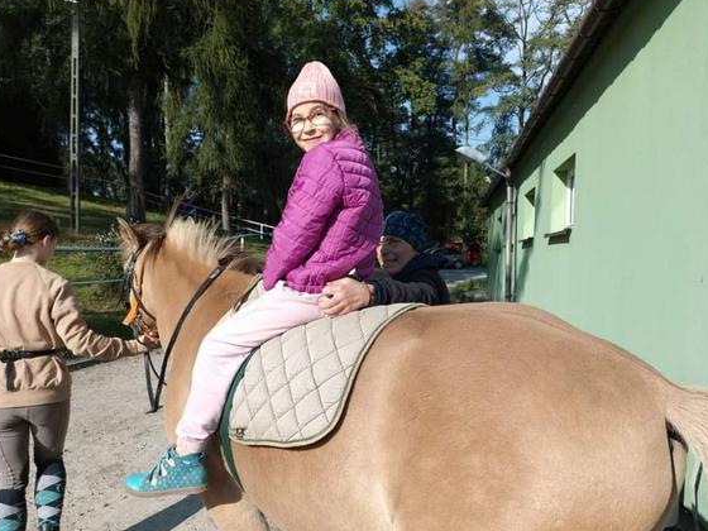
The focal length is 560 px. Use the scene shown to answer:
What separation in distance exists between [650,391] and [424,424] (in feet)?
2.14

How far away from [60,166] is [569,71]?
2953 cm

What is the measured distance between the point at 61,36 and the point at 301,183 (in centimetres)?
1463

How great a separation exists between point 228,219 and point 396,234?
2544 cm

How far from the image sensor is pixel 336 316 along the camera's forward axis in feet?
6.87

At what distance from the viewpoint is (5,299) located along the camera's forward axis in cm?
297

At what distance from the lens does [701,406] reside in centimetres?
157

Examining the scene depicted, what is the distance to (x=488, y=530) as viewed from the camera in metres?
1.50

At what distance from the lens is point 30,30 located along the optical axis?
13.6 metres

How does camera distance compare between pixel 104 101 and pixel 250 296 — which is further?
pixel 104 101

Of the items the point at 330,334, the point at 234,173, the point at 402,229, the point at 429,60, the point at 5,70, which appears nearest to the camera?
the point at 330,334

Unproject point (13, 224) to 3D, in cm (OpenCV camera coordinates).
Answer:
(-194, -23, 315)

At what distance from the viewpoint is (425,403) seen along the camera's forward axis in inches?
65.5

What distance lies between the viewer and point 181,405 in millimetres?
2509

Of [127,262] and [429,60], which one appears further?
[429,60]

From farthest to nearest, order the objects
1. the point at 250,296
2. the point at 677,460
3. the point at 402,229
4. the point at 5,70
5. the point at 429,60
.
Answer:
the point at 429,60
the point at 5,70
the point at 402,229
the point at 250,296
the point at 677,460

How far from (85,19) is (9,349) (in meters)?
12.3

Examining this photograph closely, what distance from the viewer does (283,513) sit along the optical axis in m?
2.08

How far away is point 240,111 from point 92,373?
788 cm

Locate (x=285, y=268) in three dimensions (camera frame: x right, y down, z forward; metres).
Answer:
(-0.27, 0.01, 2.15)

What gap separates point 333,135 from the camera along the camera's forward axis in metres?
2.23

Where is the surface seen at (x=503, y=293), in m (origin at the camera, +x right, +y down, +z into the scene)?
(3.69, 0.71, 13.82)
